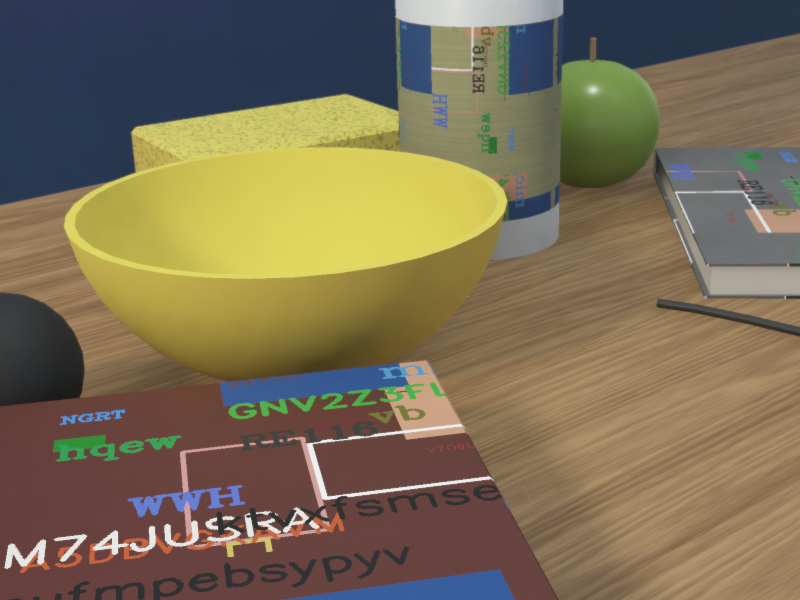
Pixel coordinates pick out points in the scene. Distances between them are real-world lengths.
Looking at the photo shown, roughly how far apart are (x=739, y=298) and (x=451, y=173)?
10.8cm

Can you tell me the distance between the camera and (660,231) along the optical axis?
50.1 centimetres

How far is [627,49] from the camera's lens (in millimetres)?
1117

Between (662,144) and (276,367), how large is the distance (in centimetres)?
33.9

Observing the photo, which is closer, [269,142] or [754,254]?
[754,254]

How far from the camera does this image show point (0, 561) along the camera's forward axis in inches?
9.67

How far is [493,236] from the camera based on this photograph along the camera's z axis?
1.192ft

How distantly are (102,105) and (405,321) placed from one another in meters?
0.521

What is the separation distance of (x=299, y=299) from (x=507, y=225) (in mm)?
162

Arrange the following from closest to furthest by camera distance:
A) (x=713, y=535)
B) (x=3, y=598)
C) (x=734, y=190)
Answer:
(x=3, y=598) < (x=713, y=535) < (x=734, y=190)

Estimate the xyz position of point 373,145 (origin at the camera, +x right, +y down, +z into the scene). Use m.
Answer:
(-0.011, -0.066, 0.535)

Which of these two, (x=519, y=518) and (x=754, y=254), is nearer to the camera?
(x=519, y=518)

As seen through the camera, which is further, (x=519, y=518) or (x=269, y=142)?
(x=269, y=142)

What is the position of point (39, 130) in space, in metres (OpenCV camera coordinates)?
(-0.226, -0.106, 0.789)

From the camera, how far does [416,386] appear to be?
1.033 ft

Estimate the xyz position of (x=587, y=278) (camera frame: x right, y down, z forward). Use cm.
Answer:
(6.8, -0.8, 45.4)

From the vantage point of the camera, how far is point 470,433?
0.344 metres

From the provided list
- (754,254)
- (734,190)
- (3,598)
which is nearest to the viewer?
(3,598)

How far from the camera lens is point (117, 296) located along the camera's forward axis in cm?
34.6

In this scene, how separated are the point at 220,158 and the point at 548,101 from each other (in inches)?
4.84

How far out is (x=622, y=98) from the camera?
20.81 inches

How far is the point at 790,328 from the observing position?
0.400 m

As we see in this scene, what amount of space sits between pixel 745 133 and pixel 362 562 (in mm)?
462
